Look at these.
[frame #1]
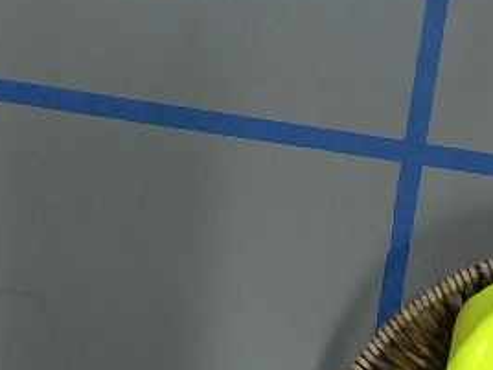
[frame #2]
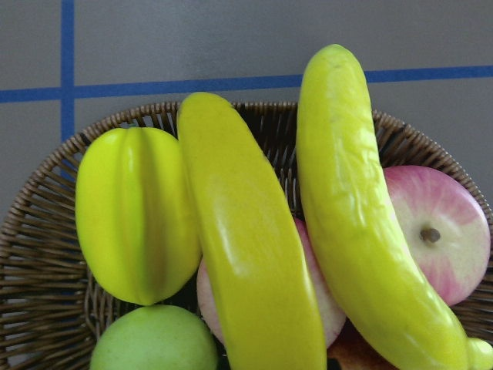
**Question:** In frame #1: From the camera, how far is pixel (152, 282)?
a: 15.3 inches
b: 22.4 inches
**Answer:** a

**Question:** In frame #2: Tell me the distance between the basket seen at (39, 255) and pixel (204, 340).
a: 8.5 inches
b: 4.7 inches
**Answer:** b

